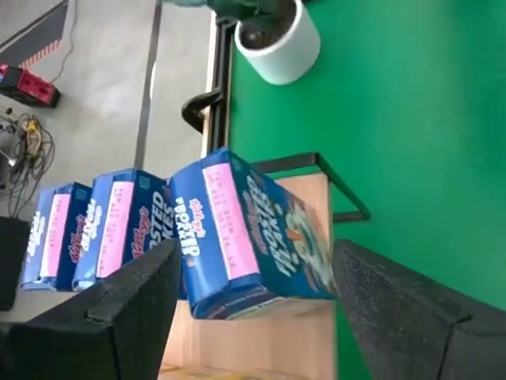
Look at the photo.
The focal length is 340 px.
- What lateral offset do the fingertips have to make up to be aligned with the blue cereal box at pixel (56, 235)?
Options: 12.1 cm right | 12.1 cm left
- 12.1 cm left
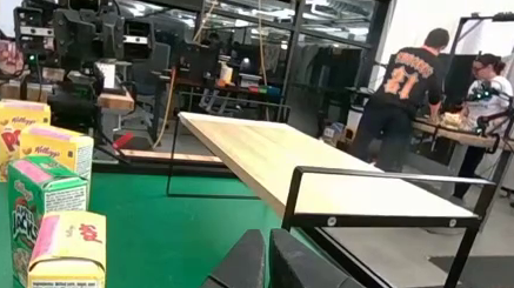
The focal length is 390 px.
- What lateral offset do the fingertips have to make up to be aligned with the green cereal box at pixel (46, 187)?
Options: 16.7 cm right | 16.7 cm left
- 16.7 cm left
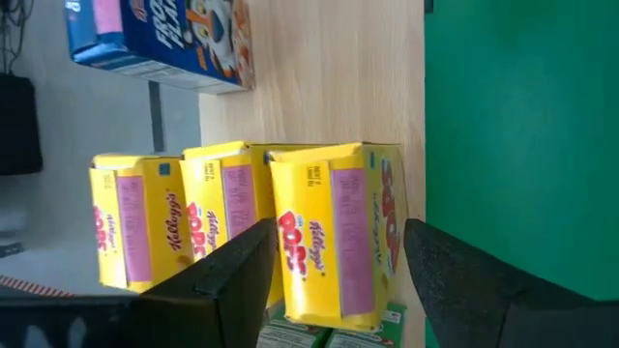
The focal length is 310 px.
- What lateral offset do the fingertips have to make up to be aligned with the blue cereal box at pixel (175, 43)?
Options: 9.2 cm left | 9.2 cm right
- 9.2 cm left
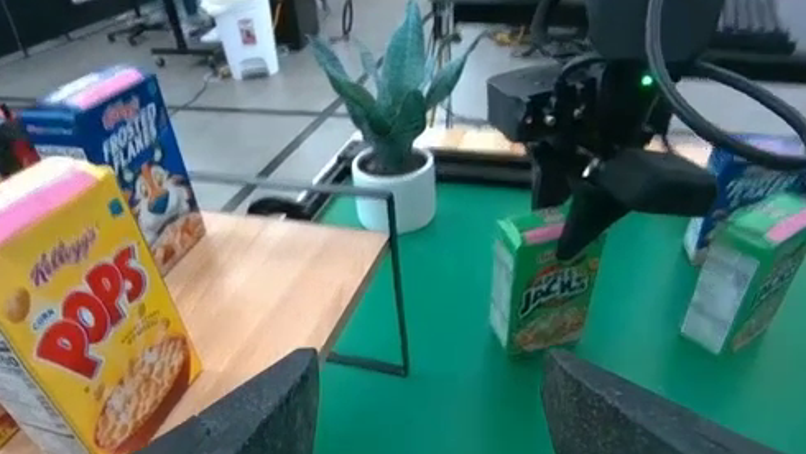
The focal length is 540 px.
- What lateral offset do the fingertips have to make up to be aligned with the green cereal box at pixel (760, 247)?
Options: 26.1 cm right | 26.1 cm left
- 26.1 cm right
